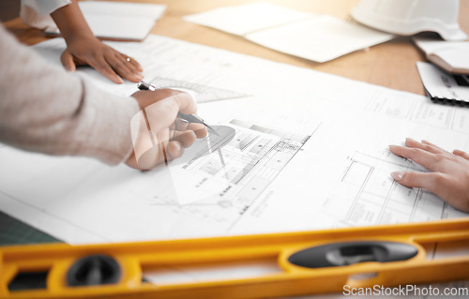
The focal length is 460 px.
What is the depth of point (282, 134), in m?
0.611
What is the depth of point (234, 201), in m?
0.501
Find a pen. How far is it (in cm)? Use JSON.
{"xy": [179, 114], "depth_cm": 59.4}
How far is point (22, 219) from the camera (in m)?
0.466
